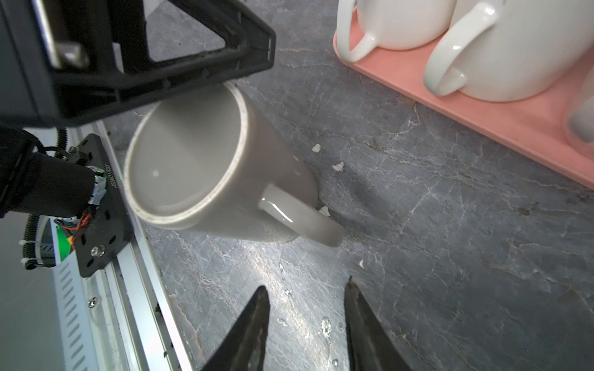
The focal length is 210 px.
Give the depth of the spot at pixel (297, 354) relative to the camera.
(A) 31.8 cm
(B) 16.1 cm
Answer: (B)
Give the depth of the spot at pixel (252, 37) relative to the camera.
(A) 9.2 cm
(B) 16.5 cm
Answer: (A)
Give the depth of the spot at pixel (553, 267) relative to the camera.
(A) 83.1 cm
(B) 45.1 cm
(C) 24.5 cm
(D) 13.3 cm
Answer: (D)
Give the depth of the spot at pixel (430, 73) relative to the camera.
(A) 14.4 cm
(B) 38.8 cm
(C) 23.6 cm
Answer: (A)
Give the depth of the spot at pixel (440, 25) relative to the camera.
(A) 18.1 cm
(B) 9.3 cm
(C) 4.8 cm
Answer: (A)
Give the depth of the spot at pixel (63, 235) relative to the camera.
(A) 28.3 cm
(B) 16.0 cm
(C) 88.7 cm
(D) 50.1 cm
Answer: (A)
